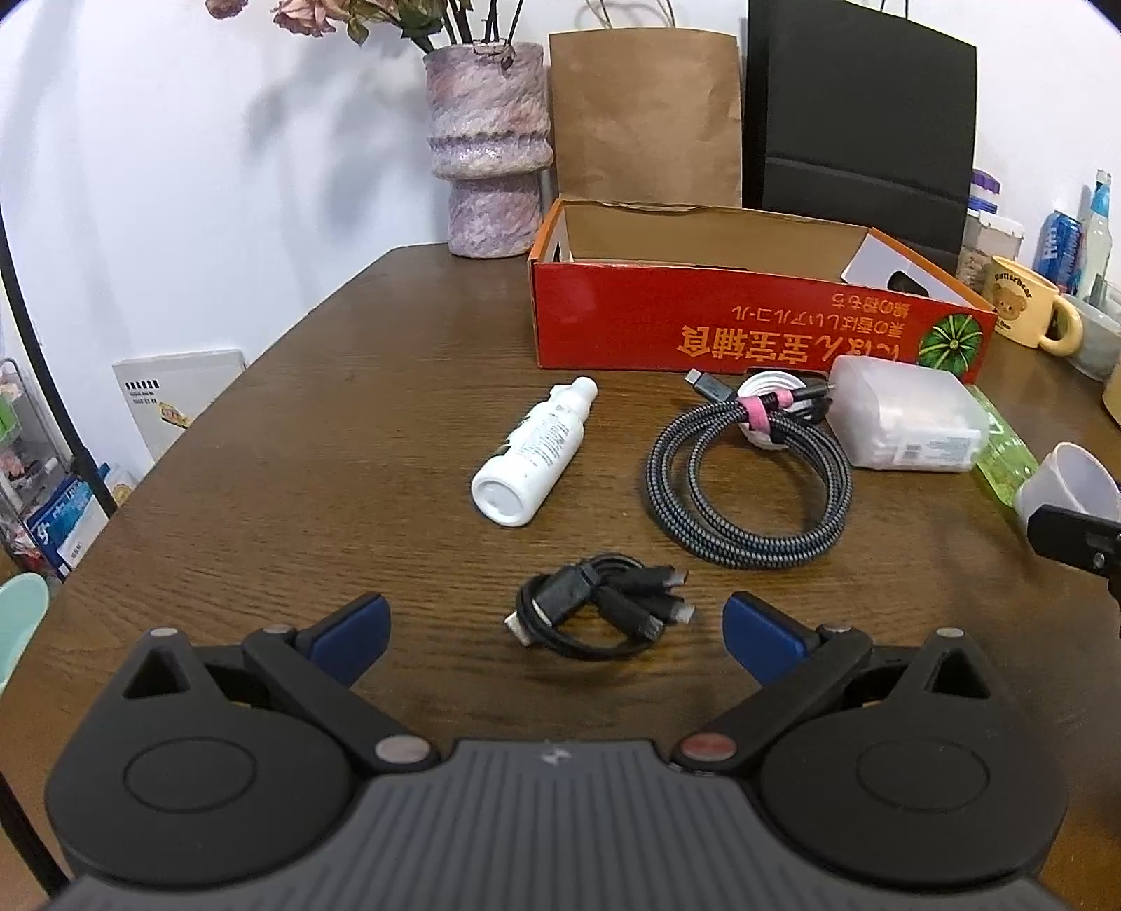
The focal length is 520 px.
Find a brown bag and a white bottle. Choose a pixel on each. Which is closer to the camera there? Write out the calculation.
Brown bag: pixel (644, 102), depth ~ 45.0 cm
White bottle: pixel (519, 476), depth ~ 20.6 cm
Compare the depths: 20.6 < 45.0
Closer: white bottle
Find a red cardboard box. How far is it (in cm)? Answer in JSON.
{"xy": [632, 286], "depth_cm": 28.5}
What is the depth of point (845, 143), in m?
0.398
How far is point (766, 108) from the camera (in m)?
0.398
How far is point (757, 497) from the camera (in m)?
0.231
